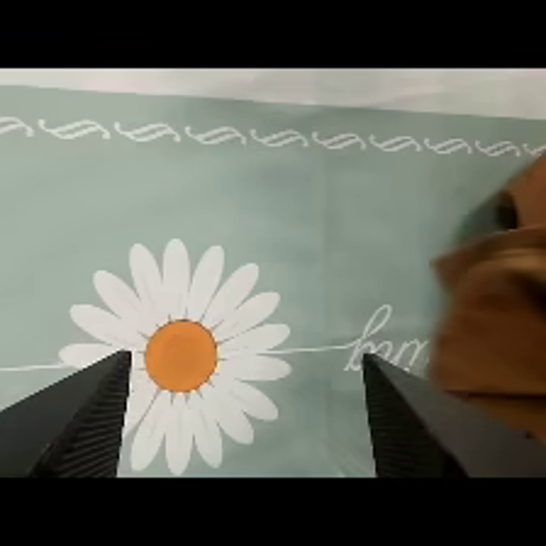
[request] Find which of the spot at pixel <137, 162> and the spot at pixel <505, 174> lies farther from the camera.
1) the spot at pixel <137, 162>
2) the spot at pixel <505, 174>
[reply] 2
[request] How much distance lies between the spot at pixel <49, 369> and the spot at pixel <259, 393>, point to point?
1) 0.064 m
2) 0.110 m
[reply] 2
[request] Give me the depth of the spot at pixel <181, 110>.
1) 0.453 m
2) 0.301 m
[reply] 2
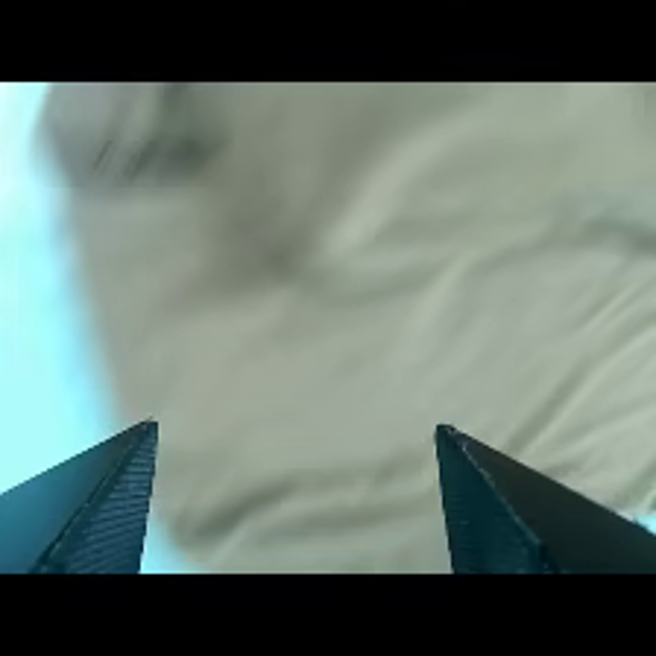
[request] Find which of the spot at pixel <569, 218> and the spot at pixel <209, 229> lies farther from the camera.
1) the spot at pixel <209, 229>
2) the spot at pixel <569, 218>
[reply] 2
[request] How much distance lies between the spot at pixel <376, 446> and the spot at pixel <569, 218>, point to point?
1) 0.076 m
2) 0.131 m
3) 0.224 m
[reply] 2
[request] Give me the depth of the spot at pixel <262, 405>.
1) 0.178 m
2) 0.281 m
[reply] 2
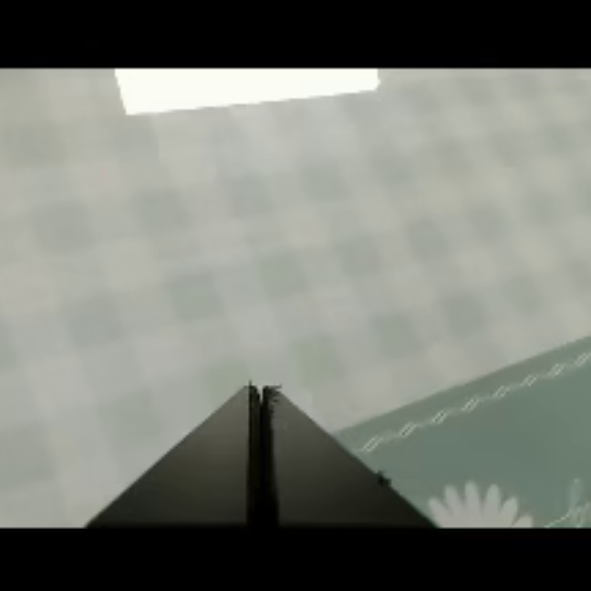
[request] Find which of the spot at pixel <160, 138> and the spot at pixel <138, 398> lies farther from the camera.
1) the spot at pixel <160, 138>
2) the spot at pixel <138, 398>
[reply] 1
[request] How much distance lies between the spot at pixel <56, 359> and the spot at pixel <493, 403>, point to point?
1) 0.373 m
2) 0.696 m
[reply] 1
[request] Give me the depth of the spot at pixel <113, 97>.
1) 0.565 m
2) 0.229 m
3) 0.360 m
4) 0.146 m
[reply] 1
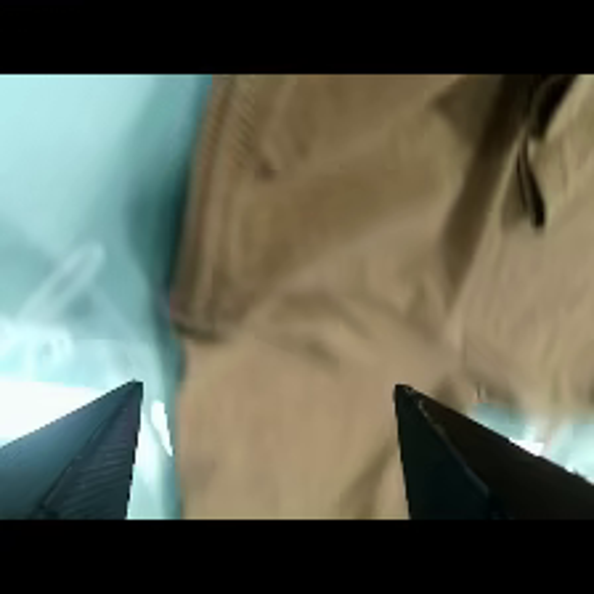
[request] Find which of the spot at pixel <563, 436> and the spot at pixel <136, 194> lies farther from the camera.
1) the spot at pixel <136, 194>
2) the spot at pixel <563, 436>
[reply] 2
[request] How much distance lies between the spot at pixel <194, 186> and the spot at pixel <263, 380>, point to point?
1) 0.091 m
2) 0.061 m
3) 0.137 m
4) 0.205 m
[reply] 1
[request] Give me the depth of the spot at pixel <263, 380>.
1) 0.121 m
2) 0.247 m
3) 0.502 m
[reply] 2
